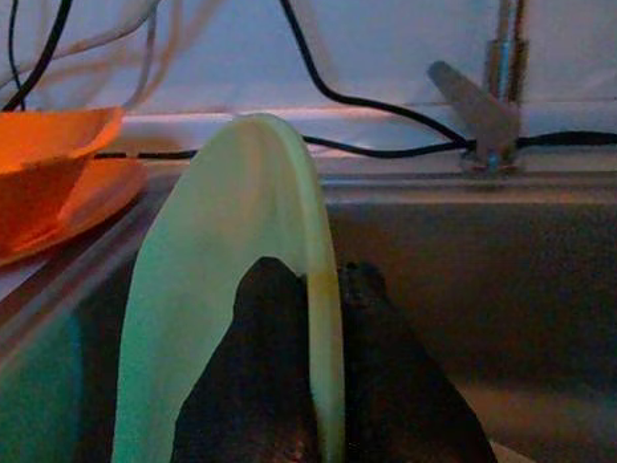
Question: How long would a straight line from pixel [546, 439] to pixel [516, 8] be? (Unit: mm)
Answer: 290 mm

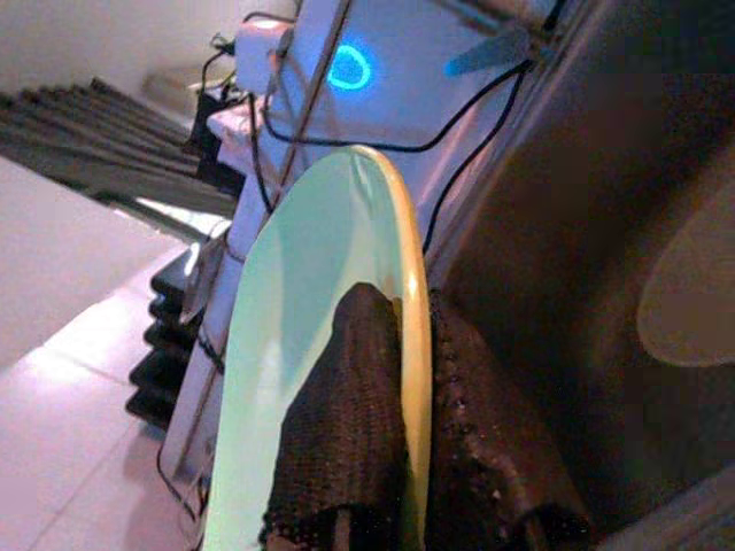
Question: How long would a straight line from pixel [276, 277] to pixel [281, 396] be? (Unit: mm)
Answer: 55 mm

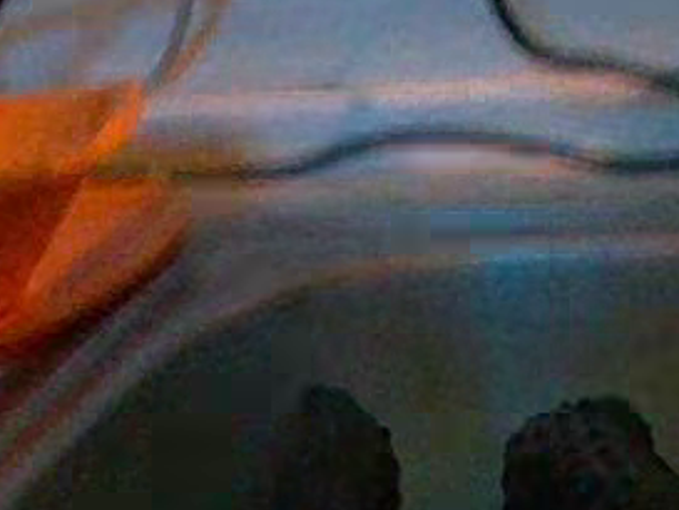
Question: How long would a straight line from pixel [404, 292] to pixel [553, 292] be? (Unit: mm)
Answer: 54 mm

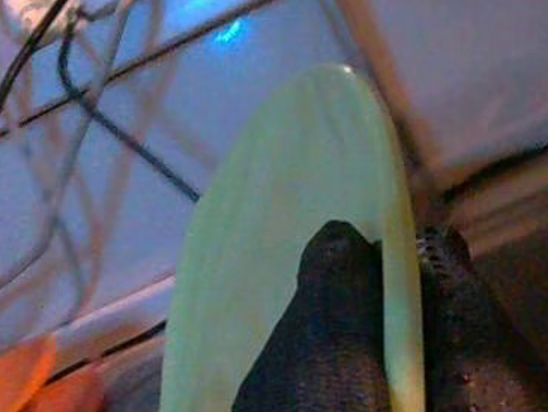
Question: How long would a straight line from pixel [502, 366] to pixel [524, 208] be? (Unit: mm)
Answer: 352 mm

